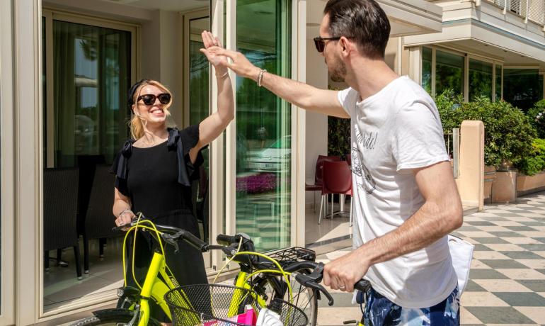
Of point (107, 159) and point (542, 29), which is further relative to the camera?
point (542, 29)

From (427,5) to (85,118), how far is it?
6042 mm

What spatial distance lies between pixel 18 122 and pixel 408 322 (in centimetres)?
318

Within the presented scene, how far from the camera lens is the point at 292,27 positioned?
640 cm

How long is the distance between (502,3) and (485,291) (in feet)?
36.1

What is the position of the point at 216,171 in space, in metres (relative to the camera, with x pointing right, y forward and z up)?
(-0.54, 5.59, -0.09)

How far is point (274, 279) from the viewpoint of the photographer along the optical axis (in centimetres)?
241

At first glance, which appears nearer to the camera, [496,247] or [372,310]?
[372,310]

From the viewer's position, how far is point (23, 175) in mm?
4012

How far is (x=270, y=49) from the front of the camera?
246 inches

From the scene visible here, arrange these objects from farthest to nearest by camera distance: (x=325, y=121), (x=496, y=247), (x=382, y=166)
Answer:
(x=325, y=121), (x=496, y=247), (x=382, y=166)

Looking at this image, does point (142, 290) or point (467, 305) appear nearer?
point (142, 290)

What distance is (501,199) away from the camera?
1266 centimetres

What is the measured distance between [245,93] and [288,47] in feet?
2.81

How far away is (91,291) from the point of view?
511cm

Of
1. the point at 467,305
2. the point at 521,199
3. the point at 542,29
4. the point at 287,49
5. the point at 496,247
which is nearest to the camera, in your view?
the point at 467,305

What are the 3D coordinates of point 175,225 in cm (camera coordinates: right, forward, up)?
(-51, 305, -33)

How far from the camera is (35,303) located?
13.4 feet

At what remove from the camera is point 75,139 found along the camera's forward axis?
857 centimetres

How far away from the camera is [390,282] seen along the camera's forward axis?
1807mm

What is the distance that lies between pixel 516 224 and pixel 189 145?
820cm

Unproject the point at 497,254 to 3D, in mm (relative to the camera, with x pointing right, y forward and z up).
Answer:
(2878, 7387, -1170)

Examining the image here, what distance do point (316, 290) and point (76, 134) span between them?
7222mm
